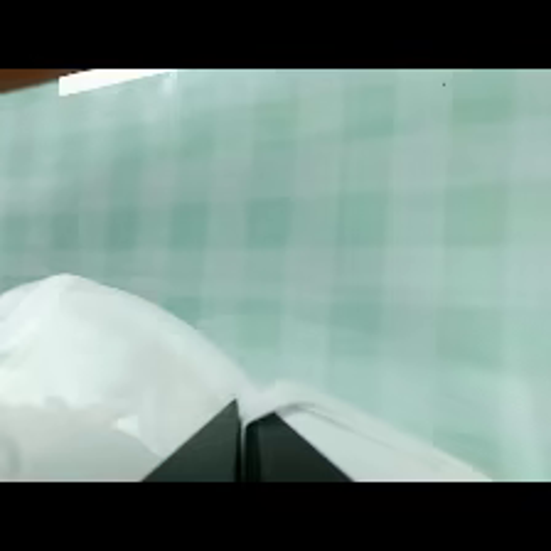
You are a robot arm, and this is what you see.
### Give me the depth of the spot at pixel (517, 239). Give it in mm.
~379 millimeters.

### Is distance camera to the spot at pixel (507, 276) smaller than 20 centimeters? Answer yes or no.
No.

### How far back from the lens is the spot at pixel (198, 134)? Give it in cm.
~52.0 centimeters.

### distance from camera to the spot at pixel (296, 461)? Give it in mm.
~142 millimeters.

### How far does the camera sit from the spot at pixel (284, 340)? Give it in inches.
~17.9 inches.

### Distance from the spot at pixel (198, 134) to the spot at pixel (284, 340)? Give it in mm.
~211 millimeters.

